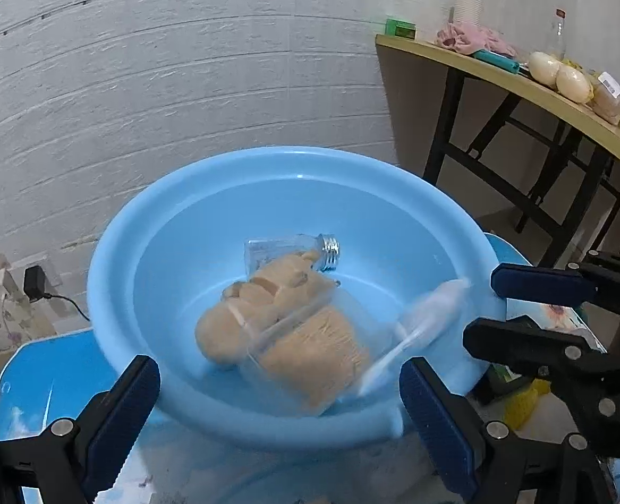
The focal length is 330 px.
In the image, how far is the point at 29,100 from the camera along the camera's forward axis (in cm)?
35.5

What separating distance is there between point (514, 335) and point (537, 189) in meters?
0.61

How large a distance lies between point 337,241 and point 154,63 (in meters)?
0.45

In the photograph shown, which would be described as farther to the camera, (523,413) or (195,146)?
(195,146)

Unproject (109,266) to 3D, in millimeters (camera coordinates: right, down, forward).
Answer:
(-117, 7, 165)

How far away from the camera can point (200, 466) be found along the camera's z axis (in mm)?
163

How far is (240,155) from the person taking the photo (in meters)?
0.28

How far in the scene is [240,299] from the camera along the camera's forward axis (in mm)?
214

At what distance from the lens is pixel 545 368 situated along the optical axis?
92 mm

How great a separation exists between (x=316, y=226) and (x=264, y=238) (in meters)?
0.05

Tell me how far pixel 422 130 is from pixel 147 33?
2.361 ft

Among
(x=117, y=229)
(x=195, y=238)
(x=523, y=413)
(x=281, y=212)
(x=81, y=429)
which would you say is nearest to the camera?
(x=81, y=429)

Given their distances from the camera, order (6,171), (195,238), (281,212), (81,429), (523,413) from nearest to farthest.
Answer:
1. (81,429)
2. (523,413)
3. (195,238)
4. (281,212)
5. (6,171)

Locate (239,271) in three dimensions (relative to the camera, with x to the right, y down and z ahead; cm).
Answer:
(-6.2, 1.7, 28.3)

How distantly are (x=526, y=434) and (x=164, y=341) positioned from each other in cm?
22.8

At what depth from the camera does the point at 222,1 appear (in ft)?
1.41

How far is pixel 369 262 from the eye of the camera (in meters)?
0.30

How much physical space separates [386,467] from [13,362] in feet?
1.05

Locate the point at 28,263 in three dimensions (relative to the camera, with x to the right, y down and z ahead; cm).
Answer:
(-62.0, 1.7, 52.4)

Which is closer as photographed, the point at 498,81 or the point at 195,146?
the point at 498,81

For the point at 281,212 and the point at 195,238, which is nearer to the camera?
the point at 195,238

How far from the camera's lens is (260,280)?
0.756 ft

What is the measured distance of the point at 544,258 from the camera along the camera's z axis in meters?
0.54
